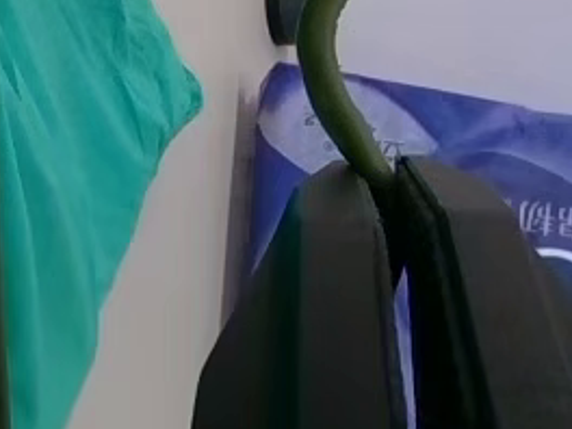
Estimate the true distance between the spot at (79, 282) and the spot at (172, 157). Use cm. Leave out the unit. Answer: 16.3
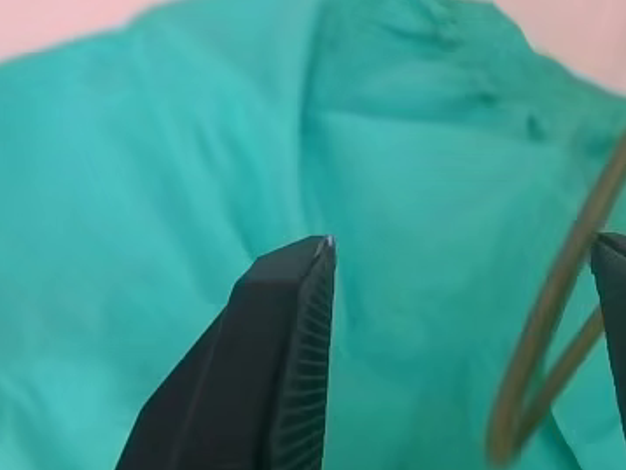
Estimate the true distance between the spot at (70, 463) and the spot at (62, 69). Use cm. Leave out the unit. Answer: 18.1
